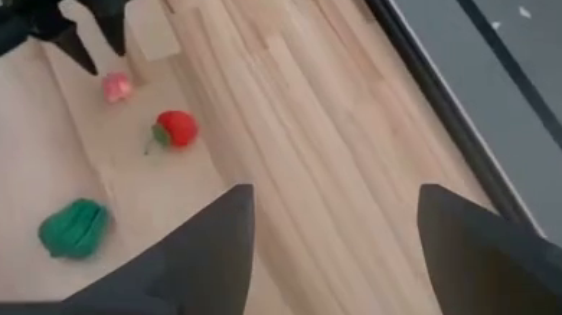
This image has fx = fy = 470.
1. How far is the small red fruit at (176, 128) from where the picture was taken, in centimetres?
47.0
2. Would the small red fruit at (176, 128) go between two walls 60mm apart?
Yep
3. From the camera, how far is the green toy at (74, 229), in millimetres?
404
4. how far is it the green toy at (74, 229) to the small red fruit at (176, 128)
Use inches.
5.1
